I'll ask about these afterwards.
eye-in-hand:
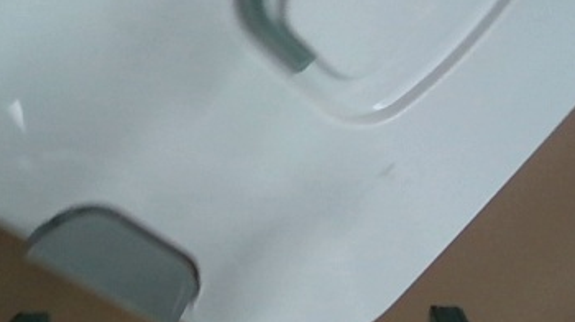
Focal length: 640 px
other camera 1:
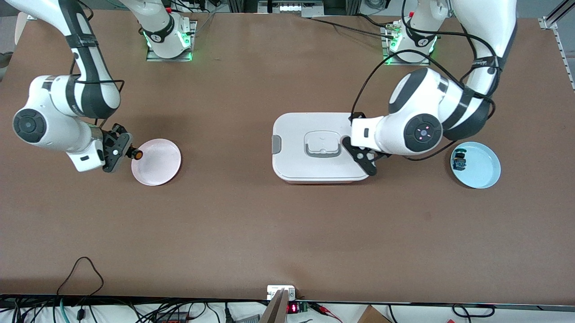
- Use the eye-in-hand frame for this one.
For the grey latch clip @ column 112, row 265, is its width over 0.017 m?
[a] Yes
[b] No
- a
